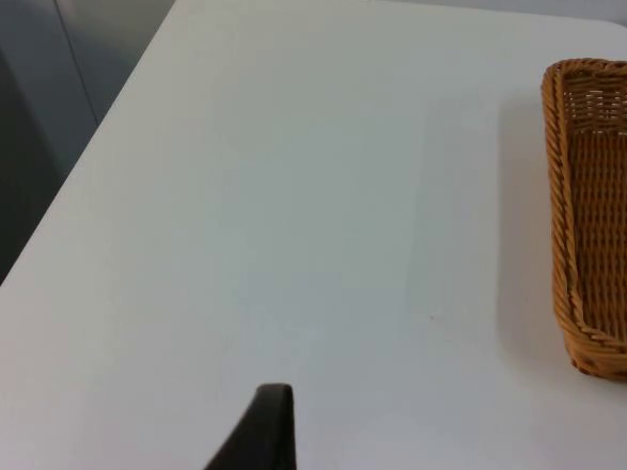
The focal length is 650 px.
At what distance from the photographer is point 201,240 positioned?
51.1 cm

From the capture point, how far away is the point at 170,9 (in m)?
0.803

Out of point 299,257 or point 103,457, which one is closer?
point 103,457

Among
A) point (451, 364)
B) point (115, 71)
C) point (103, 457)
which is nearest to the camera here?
point (103, 457)

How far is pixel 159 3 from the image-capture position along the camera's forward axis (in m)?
0.799

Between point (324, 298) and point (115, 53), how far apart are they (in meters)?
0.553

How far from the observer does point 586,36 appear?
696 millimetres

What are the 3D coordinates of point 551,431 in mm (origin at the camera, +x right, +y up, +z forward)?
(149, -122, 410)

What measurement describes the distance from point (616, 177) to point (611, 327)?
0.499 feet

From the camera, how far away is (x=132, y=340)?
45.2 centimetres

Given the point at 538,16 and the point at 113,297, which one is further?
the point at 538,16

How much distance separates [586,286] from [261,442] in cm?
40.2

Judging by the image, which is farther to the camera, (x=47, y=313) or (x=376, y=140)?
(x=376, y=140)

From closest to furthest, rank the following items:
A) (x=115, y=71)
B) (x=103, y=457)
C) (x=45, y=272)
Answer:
1. (x=103, y=457)
2. (x=45, y=272)
3. (x=115, y=71)

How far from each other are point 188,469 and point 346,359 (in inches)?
4.85

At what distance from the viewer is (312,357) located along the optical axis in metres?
0.444

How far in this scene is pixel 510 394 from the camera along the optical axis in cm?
42.6

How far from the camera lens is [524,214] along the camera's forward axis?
0.531 meters

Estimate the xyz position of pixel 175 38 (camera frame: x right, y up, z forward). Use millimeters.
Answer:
(-144, 205, 694)

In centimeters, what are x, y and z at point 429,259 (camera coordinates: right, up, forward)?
(8.9, -1.8, 49.9)

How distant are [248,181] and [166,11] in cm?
35.7

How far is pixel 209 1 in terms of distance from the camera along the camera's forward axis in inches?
29.28

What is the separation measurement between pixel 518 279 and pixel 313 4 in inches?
16.18
